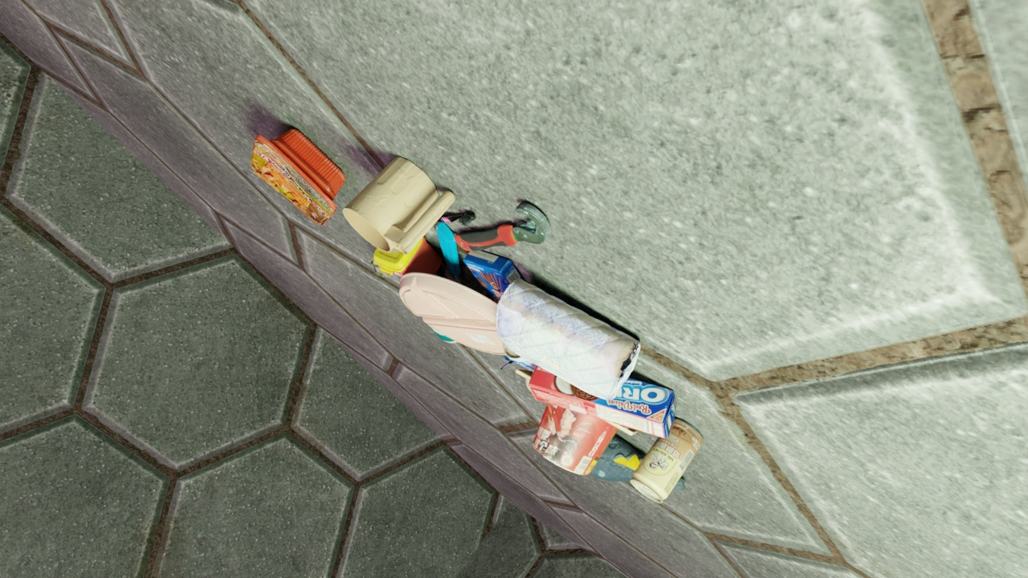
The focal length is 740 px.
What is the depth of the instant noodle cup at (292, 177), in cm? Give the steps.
Edges: (254, 139), (336, 207)
Real size ≈ 17.8 cm
Size in pixels = √((336 − 254)² + (207 − 139)²) = 107 px
Distance = focal length × real size / size in pixels = 740 × 17.8 / 107 = 123.1 cm
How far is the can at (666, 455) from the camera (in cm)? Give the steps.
Edges: (690, 424), (643, 496)
Real size ≈ 12.6 cm
Size in pixels = √((690 − 643)² + (496 − 424)²) = 86 px
Distance = focal length × real size / size in pixels = 740 × 12.6 / 86 = 108.4 cm
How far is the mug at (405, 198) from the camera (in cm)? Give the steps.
Edges: (426, 174), (365, 240)
Real size ≈ 12.0 cm
Size in pixels = √((426 − 365)² + (240 − 174)²) = 90 px
Distance = focal length × real size / size in pixels = 740 × 12.0 / 90 = 98.7 cm
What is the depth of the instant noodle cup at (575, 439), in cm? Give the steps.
Edges: (538, 426), (605, 451)
Real size ≈ 12.0 cm
Size in pixels = √((605 − 538)² + (451 − 426)²) = 72 px
Distance = focal length × real size / size in pixels = 740 × 12.0 / 72 = 123.3 cm
